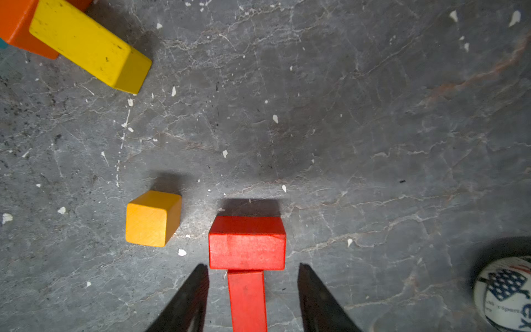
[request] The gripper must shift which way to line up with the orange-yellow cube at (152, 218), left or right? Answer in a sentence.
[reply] Compared with the jaws, the orange-yellow cube at (152, 218) is off to the left.
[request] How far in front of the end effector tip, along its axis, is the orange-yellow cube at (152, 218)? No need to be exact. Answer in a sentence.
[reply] Projected onto the approach axis, the distance from the fingertips to the orange-yellow cube at (152, 218) comes to 4 centimetres.
